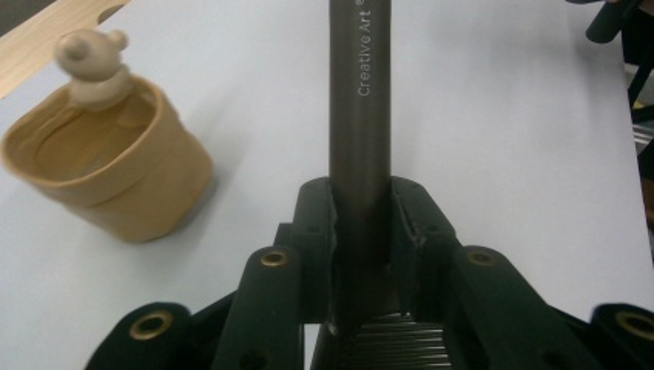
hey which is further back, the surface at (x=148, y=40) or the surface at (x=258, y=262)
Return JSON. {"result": "surface at (x=148, y=40)"}
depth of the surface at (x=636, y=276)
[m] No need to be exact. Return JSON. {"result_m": 0.22}
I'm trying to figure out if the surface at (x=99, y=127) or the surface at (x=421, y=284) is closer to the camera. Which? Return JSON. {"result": "surface at (x=421, y=284)"}
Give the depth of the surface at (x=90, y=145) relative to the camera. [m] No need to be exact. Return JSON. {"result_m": 0.20}
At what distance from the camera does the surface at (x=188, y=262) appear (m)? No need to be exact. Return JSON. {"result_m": 0.21}
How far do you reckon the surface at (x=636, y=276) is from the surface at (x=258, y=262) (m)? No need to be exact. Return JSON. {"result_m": 0.27}
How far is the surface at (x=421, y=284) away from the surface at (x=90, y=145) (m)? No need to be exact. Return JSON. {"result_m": 0.22}
